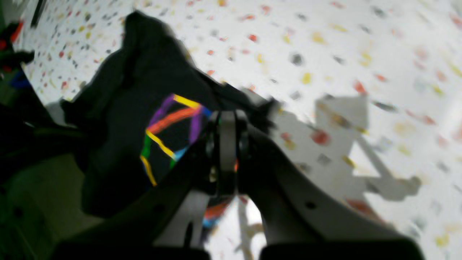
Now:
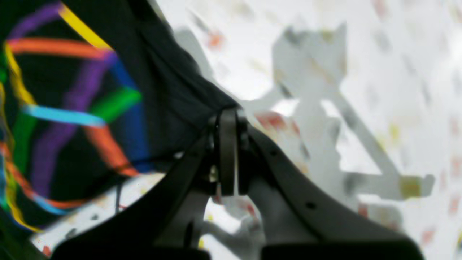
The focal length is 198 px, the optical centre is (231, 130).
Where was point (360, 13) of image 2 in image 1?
[419, 154]
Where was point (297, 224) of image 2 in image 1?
on the gripper
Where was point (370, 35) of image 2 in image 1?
[425, 169]
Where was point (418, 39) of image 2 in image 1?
[460, 180]
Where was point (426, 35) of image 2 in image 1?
out of view
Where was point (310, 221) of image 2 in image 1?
on the gripper
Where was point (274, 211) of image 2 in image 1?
on the gripper
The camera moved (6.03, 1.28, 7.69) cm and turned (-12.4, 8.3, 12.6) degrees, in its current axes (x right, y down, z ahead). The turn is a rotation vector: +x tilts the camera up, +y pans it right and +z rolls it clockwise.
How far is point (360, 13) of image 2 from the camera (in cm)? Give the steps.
Same point in image 1: (419, 154)
Lens distortion: small
With the camera's turn undone = (419, 154) rotated by (12.4, -8.3, -12.6) degrees = (370, 76)
Disparity in y = 76 - 13 = 63 px
Pixels from centre = 76 - 130 = -54 px
Depth = (focal length * move down - pixels from centre * move ahead) / disparity = (198 * 1.28 - (-54) * 7.69) / 63 = (253.44 - (-415.26)) / 63 = 668.7 / 63 = 10.6 cm
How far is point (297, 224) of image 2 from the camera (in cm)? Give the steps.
Same point in image 1: it moves with the camera, so can't triangulate
Depth by eye: about 5.4 cm
